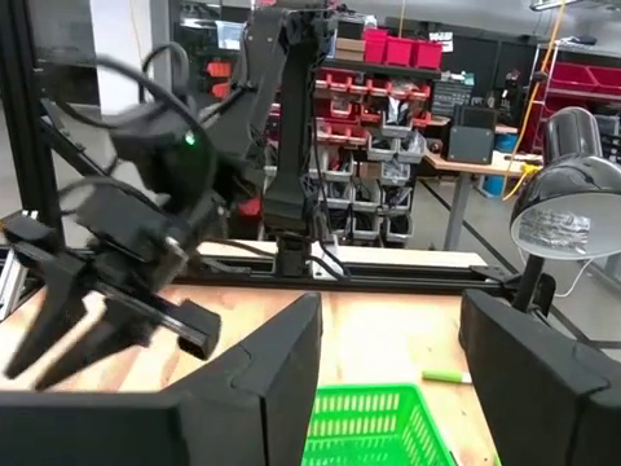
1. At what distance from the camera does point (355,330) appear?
Looks like 57.6 cm.
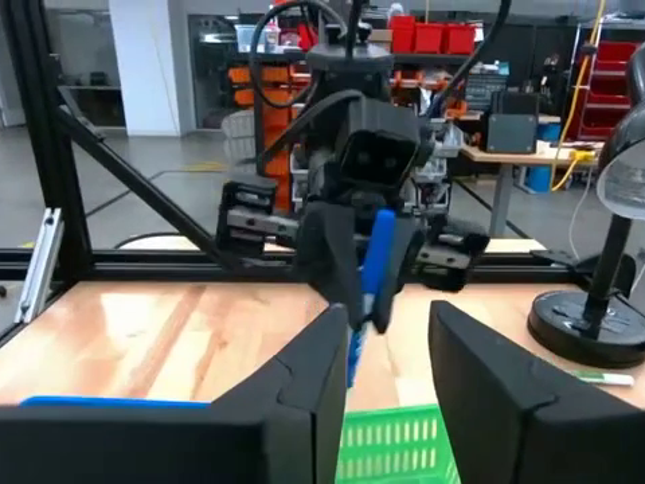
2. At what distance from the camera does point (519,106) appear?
Looks like 210.5 cm.
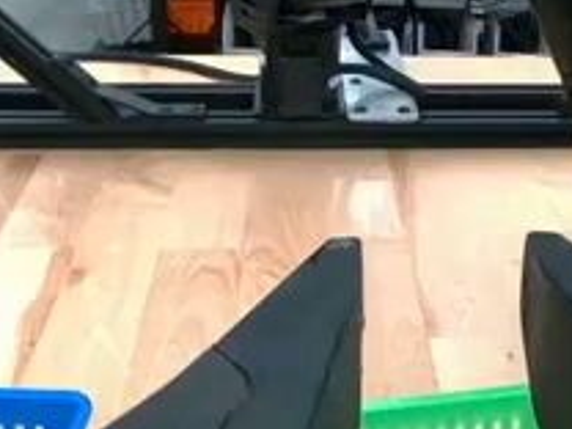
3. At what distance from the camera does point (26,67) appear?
Looks like 59.6 cm.
